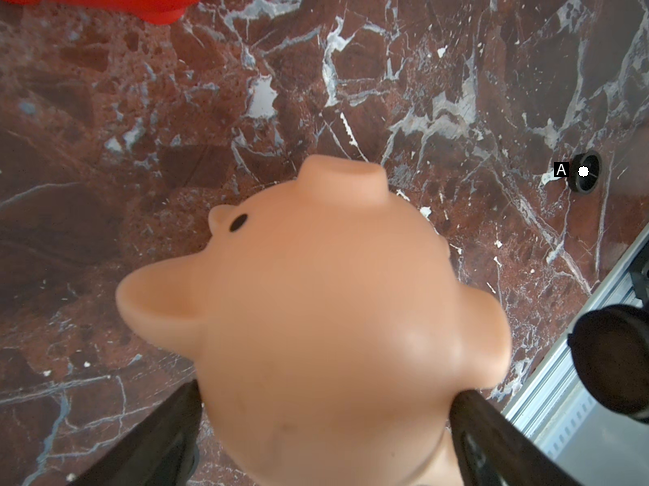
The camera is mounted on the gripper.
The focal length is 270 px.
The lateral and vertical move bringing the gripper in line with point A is 0.228 m to the right and 0.031 m up.
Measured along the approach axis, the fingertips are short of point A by 0.176 m.
